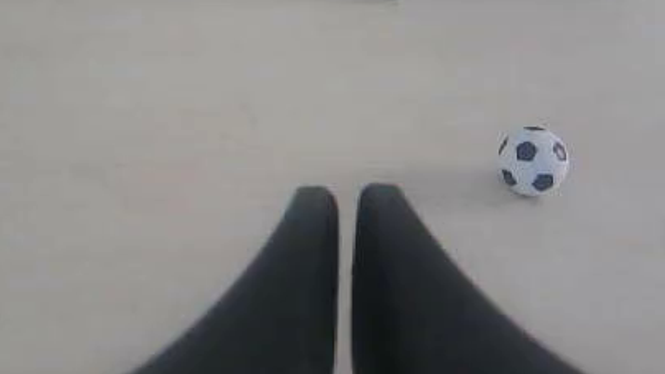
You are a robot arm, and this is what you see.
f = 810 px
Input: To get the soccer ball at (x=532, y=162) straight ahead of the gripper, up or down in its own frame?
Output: Down.
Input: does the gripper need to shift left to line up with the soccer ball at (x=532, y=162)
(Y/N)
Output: N.
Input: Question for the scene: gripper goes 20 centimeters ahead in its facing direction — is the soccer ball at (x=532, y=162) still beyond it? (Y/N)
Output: Y.
